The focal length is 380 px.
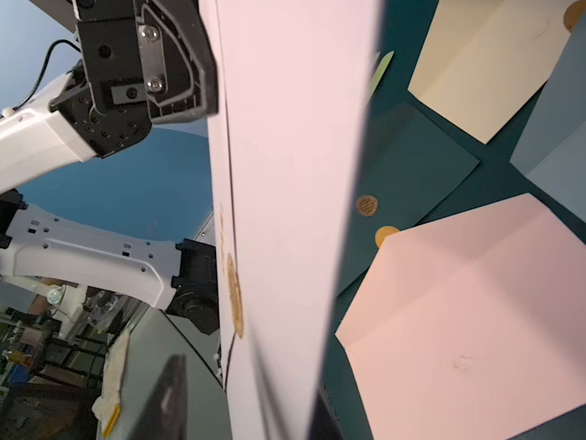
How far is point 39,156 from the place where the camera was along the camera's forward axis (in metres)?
0.292

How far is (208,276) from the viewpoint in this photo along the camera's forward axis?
0.471 metres

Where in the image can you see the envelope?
[290,141]

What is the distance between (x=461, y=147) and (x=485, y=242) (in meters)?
0.099

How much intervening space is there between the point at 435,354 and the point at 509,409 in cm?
6.0

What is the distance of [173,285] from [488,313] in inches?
12.16

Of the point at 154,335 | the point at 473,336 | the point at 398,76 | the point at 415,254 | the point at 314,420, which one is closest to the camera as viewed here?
the point at 314,420

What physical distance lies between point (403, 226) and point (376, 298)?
76 millimetres

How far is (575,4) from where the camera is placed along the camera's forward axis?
33.9 cm

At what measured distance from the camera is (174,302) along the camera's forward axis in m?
0.457

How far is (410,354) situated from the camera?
1.266 feet

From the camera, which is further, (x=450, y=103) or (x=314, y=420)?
(x=450, y=103)

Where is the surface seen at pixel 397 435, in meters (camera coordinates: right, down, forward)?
(0.082, 0.165, 0.370)

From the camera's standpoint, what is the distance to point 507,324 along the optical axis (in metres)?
0.339

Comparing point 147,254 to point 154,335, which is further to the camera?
point 154,335

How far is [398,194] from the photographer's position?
0.458 meters

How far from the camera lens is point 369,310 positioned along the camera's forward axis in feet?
1.413

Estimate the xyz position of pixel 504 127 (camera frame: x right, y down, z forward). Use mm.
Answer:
(194, -85, 395)
